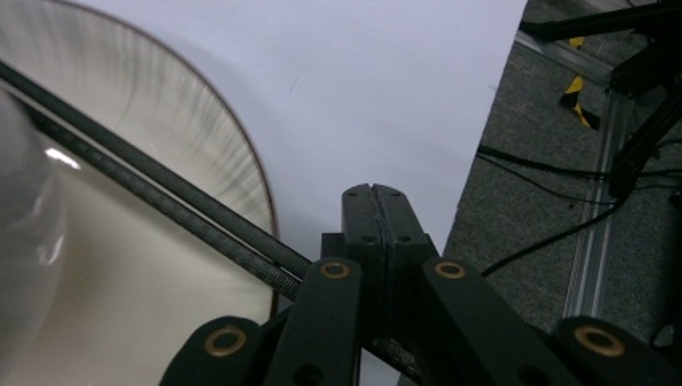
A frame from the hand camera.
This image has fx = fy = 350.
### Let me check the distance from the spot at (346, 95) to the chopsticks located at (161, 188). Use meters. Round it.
Roughly 0.09 m.

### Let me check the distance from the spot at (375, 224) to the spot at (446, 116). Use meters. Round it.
Roughly 0.09 m.

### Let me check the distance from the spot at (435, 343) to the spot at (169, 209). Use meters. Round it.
Roughly 0.07 m.

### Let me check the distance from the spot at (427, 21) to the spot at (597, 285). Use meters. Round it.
Roughly 0.92 m.

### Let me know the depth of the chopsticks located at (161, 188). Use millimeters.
Roughly 92 mm.

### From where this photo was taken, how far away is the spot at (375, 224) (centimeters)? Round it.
Roughly 9 cm.

